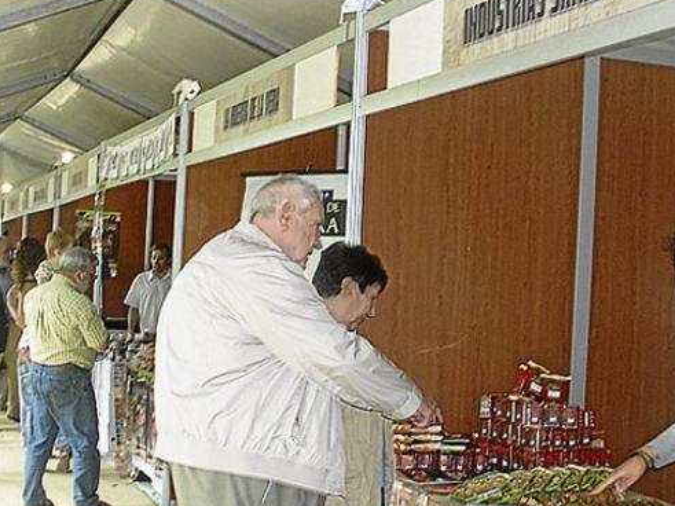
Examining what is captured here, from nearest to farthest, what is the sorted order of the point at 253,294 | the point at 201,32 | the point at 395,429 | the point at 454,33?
the point at 253,294
the point at 454,33
the point at 395,429
the point at 201,32

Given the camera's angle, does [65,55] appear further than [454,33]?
Yes

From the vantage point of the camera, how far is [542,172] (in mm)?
4046

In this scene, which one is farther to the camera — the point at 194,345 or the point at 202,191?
the point at 202,191

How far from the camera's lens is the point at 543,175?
13.2 ft

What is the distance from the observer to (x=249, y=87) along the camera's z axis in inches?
206

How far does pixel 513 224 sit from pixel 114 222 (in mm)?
7014

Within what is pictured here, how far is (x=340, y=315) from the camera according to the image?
3150mm

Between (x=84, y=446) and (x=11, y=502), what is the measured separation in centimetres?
73

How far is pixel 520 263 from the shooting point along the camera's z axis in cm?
409

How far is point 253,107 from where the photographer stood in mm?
5161

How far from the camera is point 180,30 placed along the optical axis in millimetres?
8028

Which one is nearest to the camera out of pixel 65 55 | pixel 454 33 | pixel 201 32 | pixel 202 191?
pixel 454 33

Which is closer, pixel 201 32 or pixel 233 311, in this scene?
pixel 233 311

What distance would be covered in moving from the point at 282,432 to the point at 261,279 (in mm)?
400

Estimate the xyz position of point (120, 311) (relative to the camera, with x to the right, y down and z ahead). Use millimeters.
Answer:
(-2197, 591, 11136)

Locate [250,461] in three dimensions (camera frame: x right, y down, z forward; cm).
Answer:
(-22, 53, 282)

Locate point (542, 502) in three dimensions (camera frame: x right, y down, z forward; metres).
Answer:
(0.61, 0.74, 3.26)

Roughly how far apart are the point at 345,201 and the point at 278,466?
2.32m

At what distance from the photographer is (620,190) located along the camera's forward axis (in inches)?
154

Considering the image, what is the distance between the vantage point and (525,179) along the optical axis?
4.11m

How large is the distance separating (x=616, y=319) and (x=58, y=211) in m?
9.35

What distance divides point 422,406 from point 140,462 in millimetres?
4551
